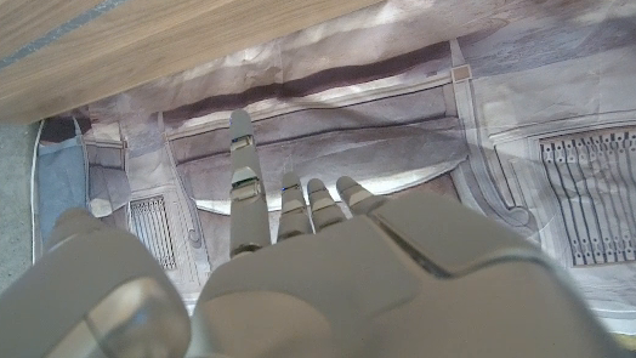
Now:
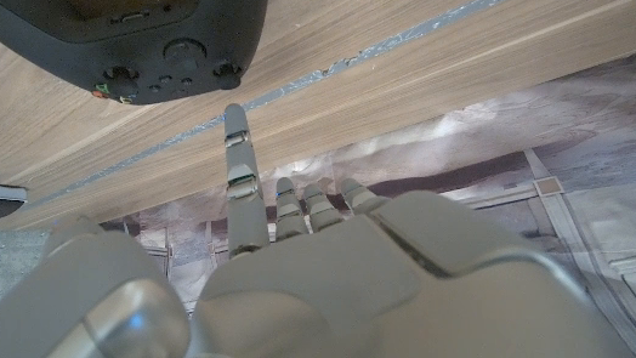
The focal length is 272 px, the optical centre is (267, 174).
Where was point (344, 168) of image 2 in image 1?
[291, 56]
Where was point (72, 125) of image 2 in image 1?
out of view
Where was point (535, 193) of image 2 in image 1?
[450, 80]
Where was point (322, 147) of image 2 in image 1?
[270, 32]
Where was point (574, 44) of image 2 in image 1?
out of view
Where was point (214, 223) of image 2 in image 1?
[165, 113]
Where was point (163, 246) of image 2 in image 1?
[118, 140]
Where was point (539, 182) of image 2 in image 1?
[455, 70]
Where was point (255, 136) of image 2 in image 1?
[197, 10]
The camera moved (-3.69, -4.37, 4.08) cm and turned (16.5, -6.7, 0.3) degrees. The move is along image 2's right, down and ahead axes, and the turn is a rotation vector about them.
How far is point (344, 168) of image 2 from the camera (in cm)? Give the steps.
Same point in image 1: (291, 56)
Lens distortion: small, but non-square pixels can throw off triangulation
Depth by eye ≈ 52.7 cm
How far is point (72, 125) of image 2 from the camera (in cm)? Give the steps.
Same point in image 1: out of view, so can't triangulate
Depth by eye ≈ 29.3 cm
